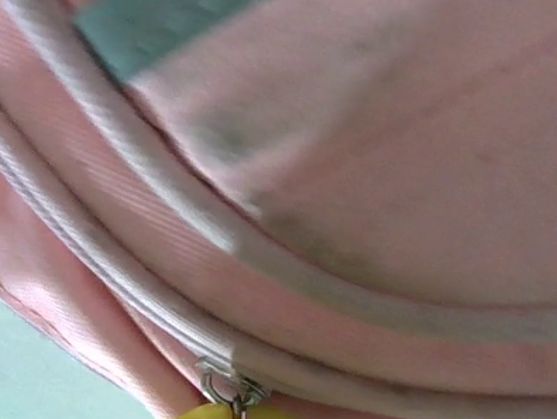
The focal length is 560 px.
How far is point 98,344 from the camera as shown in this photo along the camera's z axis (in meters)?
0.108

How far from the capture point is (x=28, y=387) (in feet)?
0.582

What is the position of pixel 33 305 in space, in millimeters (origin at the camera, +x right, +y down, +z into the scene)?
(-51, 20, 110)

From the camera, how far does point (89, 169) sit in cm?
9.2

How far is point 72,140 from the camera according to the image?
0.091m

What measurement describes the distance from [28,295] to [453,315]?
81 mm

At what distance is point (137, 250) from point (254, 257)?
0.021 metres

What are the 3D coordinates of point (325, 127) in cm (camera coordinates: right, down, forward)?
(0.7, -1.2, 8.5)

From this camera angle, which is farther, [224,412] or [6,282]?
[6,282]

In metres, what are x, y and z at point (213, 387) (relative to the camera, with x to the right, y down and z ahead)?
(-0.012, 0.032, 0.098)

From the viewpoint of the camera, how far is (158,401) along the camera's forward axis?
0.109 metres

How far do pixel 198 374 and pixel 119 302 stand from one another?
2.3cm

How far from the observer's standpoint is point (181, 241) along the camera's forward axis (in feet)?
0.299

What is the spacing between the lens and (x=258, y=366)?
0.092 metres

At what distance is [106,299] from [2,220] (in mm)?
27

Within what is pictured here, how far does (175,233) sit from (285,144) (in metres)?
0.023

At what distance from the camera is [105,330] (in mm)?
108

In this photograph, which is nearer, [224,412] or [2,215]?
[224,412]

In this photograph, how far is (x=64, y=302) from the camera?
10.7cm

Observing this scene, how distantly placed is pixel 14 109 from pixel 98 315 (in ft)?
0.139
